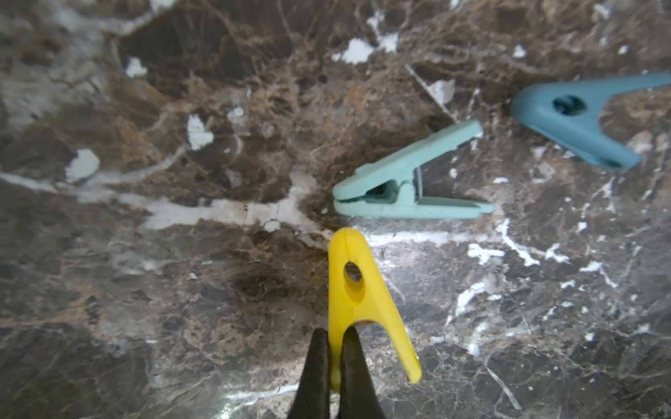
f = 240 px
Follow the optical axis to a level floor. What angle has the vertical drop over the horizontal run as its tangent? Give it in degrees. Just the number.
74

